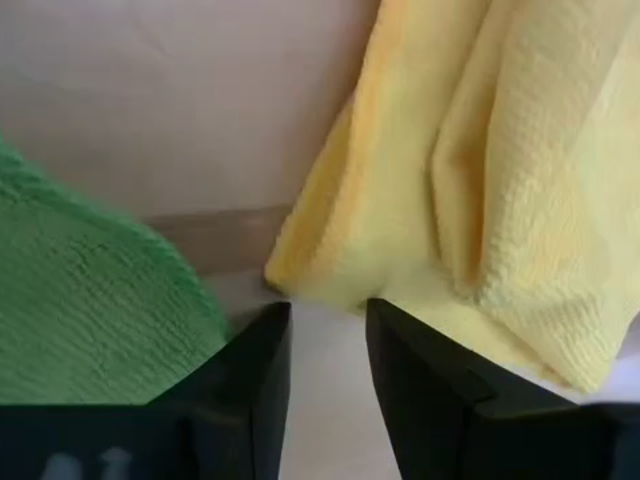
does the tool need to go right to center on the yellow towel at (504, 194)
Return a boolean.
true
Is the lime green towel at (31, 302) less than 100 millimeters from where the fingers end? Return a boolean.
true
